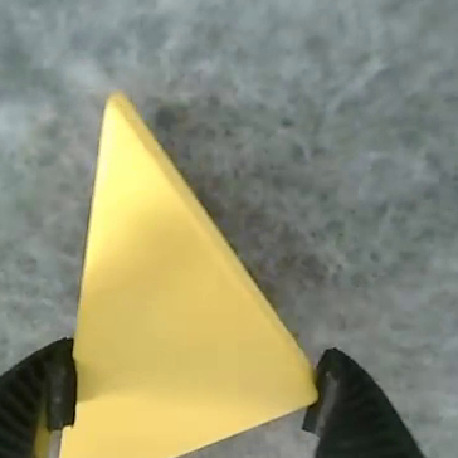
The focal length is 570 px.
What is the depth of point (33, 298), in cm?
13.0
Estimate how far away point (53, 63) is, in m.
0.104
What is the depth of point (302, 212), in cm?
11.5
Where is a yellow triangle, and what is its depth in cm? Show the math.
Location: (189, 361)
Endpoints: (81, 295), (279, 321)
Apparent size = sqrt((279 - 81)^2 + (321 - 295)^2) = 200 px
True size ≈ 3.9 cm
Depth = focal length * true size / apparent size = 570 * 3.9 / 200 = 11.1 cm
